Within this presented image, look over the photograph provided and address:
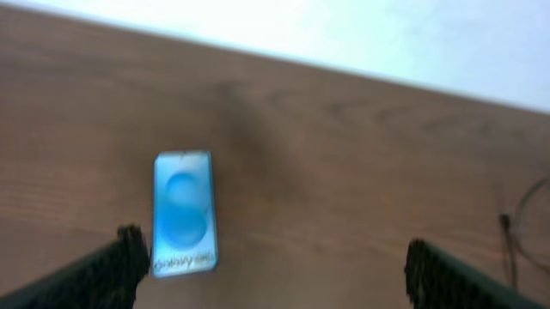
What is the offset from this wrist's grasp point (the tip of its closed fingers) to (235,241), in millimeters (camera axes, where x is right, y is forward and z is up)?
(-53, 268, -79)

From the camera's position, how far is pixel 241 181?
1.320ft

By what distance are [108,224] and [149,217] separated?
1.82 inches

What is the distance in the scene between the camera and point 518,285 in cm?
42.6

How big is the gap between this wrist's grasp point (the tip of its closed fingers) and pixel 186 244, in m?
0.28

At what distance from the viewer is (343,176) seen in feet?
1.46

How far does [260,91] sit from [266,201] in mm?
197

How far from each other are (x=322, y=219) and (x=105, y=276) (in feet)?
1.15

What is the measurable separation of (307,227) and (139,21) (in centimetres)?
44.9

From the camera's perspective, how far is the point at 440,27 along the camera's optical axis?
1.555 feet

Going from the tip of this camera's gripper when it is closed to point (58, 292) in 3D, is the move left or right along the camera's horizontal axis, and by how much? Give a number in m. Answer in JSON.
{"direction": "left", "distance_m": 0.049}

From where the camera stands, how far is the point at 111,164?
1.221 feet

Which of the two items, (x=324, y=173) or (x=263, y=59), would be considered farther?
(x=263, y=59)

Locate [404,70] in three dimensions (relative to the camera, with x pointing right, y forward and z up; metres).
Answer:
(0.259, 0.566, 0.172)

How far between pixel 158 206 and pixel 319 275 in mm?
227

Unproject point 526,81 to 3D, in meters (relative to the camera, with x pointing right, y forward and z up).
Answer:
(0.522, 0.579, 0.155)

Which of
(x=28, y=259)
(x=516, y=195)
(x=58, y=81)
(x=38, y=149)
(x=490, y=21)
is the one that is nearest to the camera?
(x=28, y=259)

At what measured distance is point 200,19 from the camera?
1.567 feet

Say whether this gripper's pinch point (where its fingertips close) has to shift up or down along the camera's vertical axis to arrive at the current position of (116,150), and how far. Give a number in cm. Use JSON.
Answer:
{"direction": "up", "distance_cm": 4.0}

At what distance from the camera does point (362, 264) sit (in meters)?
0.39

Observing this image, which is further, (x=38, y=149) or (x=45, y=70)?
(x=45, y=70)

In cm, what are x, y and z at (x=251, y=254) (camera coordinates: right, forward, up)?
(-3.3, 36.1, -12.9)

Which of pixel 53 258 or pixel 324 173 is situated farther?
pixel 324 173

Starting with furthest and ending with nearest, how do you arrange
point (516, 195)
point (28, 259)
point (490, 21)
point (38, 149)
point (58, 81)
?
point (516, 195) → point (490, 21) → point (58, 81) → point (38, 149) → point (28, 259)

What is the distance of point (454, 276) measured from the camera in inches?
2.89

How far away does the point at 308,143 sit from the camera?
458 mm

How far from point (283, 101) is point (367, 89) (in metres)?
0.18
